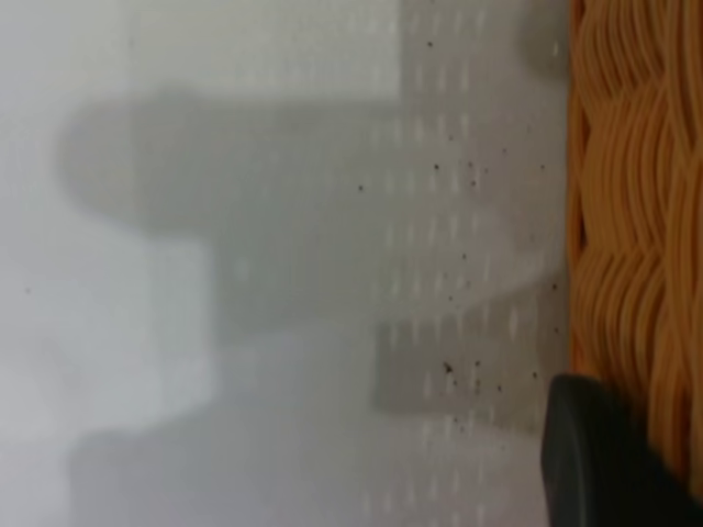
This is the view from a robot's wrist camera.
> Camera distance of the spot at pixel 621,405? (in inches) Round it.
Estimated at 4 inches.
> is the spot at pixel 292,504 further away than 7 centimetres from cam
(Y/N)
Y.
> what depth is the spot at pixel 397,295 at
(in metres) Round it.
About 0.15 metres.
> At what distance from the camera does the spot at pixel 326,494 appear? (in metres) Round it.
About 0.15 metres from the camera.
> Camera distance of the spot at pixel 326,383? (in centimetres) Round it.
Somewhere near 15 centimetres.
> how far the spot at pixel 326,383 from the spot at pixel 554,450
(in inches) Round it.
It's about 2 inches.
